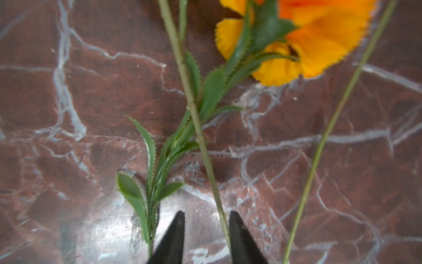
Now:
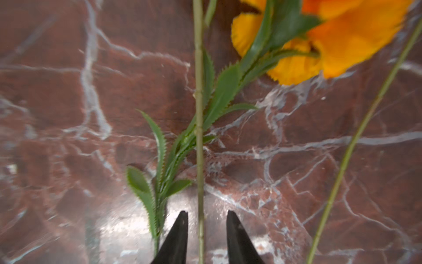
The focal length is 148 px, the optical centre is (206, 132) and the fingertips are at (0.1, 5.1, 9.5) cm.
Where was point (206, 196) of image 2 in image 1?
[185, 195]
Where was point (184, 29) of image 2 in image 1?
[159, 31]
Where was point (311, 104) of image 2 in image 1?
[284, 104]
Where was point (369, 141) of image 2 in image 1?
[338, 139]
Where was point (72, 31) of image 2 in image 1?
[43, 30]
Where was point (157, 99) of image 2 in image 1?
[134, 99]
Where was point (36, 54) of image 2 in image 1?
[4, 53]
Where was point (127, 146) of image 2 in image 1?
[103, 147]
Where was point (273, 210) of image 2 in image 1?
[251, 207]
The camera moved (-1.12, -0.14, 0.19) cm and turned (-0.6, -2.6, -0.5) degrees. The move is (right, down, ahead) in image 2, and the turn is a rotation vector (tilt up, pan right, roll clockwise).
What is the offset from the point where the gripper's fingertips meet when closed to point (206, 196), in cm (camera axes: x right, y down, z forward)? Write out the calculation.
Match in image 1: (185, 195)
Lens distortion: small
Without the rotation = (185, 195) rotated by (0.6, 2.6, 0.5) degrees = (191, 193)
Shift in x = 191 − 206 = -15 px
Pixels from centre = 191 − 206 = -15 px
Depth = (focal length × move right − pixels from centre × move ahead) ÷ shift = (148 × (-1.12) − (-15) × 0.19) ÷ (-15) = (-165.76 − (-2.85)) ÷ (-15) = -162.91 ÷ (-15) = 10.9 cm
Right of the camera ≈ 0.1 cm
Down from the camera ≈ 4.4 cm
Offset = (right, down, depth) − fingertips = (0.1, 4.4, 10.9) − (0.1, 5.1, 9.5) = (0.0, -0.7, 1.4) cm
Would the fingertips close on that exact spot? no
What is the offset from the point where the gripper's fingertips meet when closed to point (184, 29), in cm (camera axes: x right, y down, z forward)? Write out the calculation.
Match in image 1: (159, 31)
Lens distortion: small
Without the rotation = (159, 31) rotated by (0.6, 2.6, 0.5) degrees = (167, 30)
Shift in x = 167 − 184 = -17 px
Pixels from centre = 167 − 206 = -39 px
Depth = (focal length × move right − pixels from centre × move ahead) ÷ shift = (148 × (-1.12) − (-39) × 0.19) ÷ (-17) = (-165.76 − (-7.41)) ÷ (-17) = -158.35 ÷ (-17) = 9.3 cm
Right of the camera ≈ -1.4 cm
Down from the camera ≈ -6.1 cm
Offset = (right, down, depth) − fingertips = (-1.4, -6.1, 9.3) − (0.1, 5.1, 9.5) = (-1.5, -11.2, -0.2) cm
Would the fingertips close on that exact spot? no
